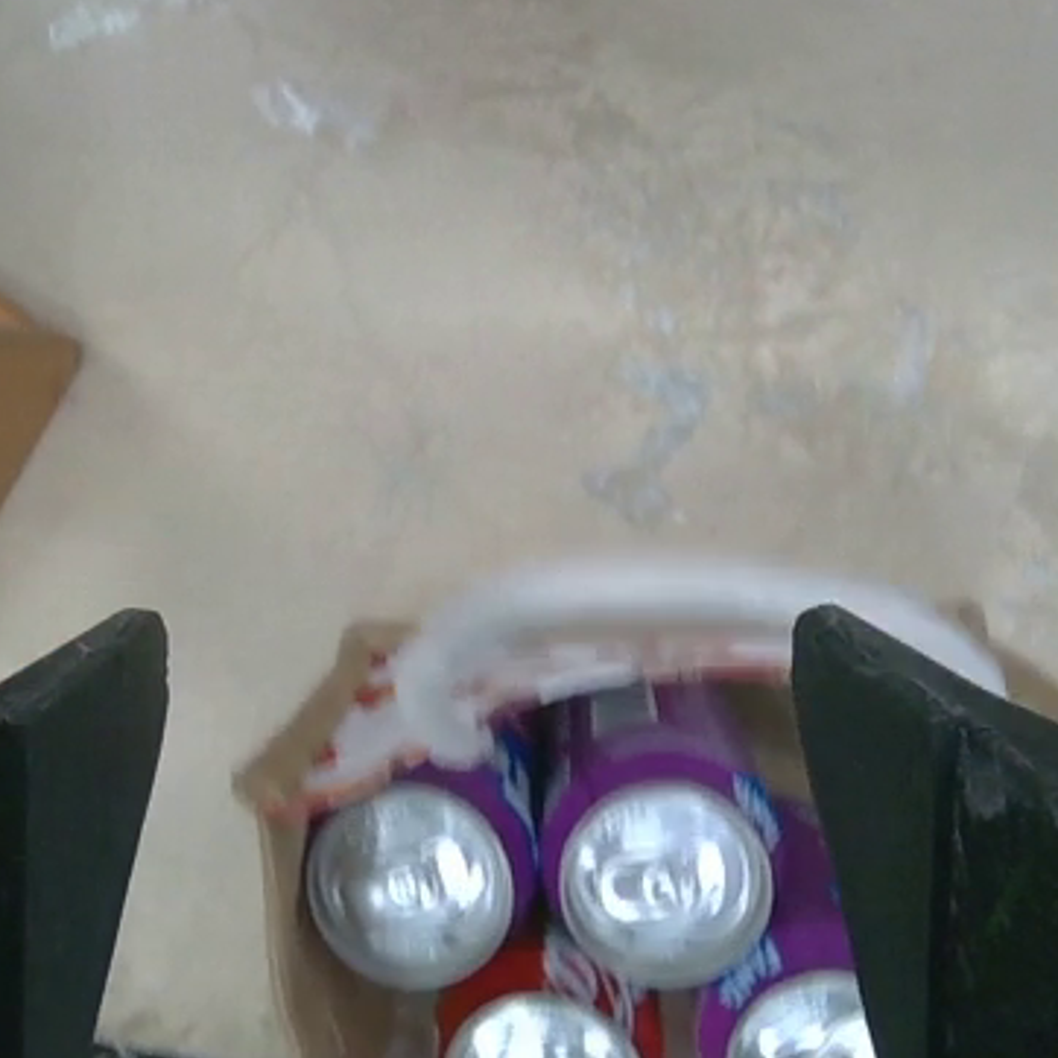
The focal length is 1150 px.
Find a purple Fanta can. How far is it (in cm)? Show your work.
Position in the image: (425, 869)
Opposite edges: (320, 932), (532, 826)
Size in pixels = sqrt((532 - 320)^2 + (932 - 826)^2) = 237 px
True size: about 6.2 cm
Depth = focal length * true size / size in pixels = 1150 * 6.2 / 237 = 30.1 cm
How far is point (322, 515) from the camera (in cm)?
40.6
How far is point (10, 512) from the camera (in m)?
0.415
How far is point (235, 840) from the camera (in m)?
0.426
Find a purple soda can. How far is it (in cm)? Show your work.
Position in the image: (659, 819)
Opposite edges: (542, 834), (778, 834)
Size in pixels = 778 - 542 = 236 px
True size: about 6.1 cm
Depth = focal length * true size / size in pixels = 1150 * 6.1 / 236 = 29.7 cm
